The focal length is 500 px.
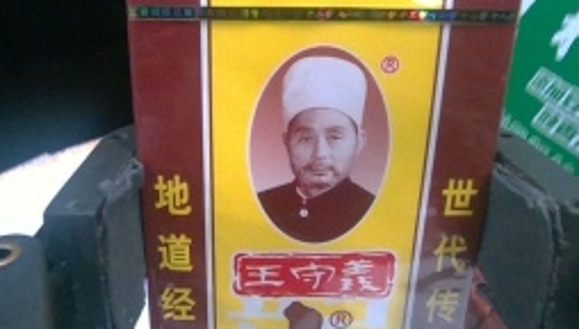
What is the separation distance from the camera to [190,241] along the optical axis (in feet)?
0.277

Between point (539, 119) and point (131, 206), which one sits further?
point (539, 119)

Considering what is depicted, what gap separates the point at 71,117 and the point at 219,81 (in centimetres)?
119.2

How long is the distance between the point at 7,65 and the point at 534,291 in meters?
1.136

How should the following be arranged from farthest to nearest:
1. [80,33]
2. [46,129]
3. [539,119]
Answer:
[46,129] > [80,33] > [539,119]

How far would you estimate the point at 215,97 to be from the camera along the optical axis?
0.076 m

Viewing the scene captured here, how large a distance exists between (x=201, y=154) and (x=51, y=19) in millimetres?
1075

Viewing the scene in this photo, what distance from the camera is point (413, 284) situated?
89 millimetres

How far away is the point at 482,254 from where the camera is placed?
8.8cm

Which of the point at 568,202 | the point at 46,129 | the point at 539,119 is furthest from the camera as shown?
the point at 46,129

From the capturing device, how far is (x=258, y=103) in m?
0.077

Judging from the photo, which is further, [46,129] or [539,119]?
[46,129]

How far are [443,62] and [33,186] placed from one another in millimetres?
310

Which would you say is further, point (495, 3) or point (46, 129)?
point (46, 129)

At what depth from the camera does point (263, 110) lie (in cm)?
7.7

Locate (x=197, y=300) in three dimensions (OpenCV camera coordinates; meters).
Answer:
(-0.016, 0.024, 0.088)

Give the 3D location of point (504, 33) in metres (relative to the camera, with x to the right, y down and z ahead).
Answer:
(0.032, -0.020, 0.074)

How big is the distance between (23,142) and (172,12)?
1.204 m

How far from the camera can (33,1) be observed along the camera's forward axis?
95.2 cm

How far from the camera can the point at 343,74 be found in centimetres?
7.5

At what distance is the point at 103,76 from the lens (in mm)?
1132

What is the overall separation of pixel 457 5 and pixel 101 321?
0.226 feet

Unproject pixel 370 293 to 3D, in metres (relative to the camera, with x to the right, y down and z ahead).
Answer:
(0.014, 0.022, 0.090)
